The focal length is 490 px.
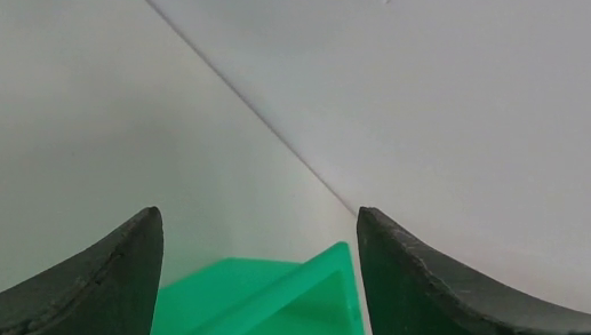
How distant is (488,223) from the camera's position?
12.71 inches

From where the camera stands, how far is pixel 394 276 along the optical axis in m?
0.102

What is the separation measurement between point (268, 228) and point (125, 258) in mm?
206

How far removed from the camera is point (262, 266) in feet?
0.814

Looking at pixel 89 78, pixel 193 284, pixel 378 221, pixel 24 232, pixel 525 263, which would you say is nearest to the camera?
pixel 378 221

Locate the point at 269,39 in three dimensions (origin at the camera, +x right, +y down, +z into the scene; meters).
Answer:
(-0.013, -0.063, 0.241)

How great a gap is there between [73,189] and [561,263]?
0.998ft

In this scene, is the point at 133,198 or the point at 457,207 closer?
the point at 133,198

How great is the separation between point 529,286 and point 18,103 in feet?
1.182

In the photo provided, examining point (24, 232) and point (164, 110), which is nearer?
point (24, 232)

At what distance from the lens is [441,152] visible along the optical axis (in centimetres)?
27.4

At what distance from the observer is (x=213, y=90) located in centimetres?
27.7

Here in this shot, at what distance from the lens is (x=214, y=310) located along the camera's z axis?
0.199m

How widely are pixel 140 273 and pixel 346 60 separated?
157 mm

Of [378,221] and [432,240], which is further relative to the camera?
[432,240]

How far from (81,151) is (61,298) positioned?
15.1cm

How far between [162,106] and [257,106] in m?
0.065

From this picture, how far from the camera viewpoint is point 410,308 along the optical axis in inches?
3.62

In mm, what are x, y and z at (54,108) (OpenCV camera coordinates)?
(-105, -26, 206)

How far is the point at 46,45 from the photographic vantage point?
20.4 cm

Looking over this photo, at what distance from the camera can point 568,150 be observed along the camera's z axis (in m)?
0.239

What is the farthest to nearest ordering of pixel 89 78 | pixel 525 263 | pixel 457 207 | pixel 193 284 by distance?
pixel 525 263 → pixel 457 207 → pixel 193 284 → pixel 89 78

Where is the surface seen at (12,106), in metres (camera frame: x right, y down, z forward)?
(-0.116, -0.025, 0.192)
